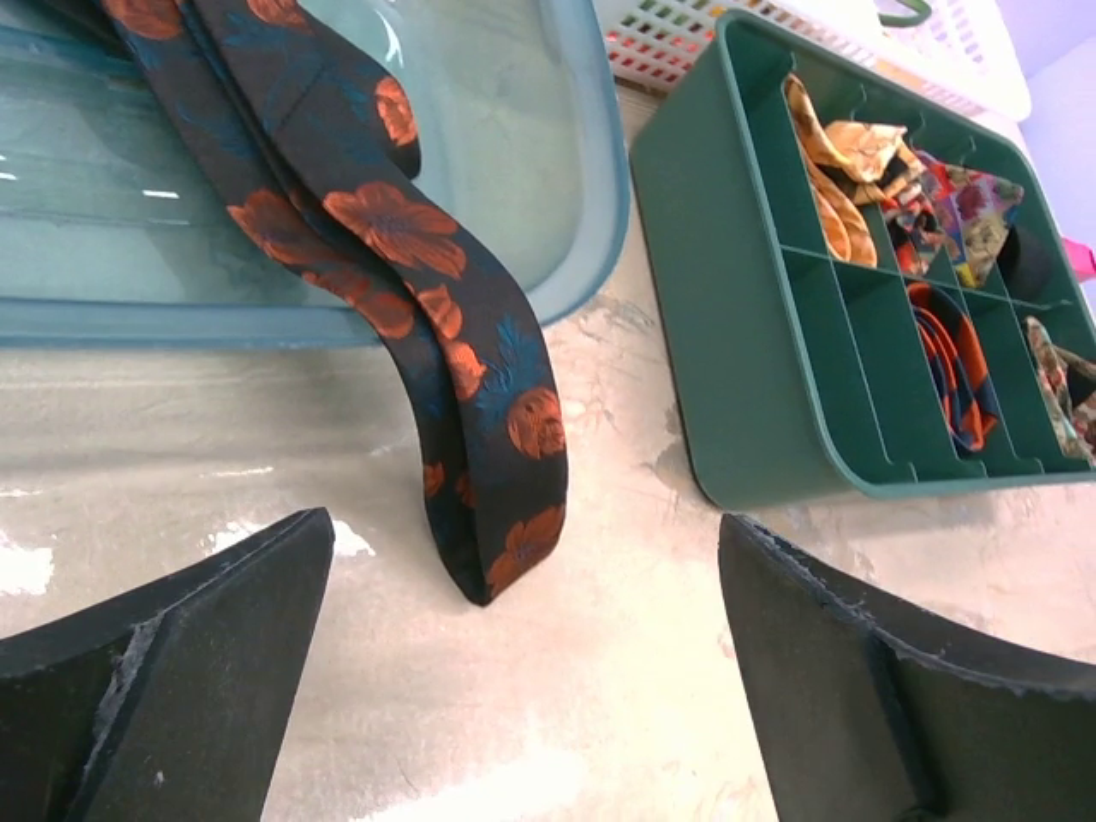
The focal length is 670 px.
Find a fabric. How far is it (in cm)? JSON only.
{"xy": [949, 341], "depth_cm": 37.0}
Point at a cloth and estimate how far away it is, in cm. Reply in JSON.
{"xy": [1067, 375], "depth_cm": 42.6}
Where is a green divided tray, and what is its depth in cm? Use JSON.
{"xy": [809, 401], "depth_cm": 25.3}
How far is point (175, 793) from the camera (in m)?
0.088
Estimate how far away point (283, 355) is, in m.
0.239
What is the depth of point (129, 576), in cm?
19.6
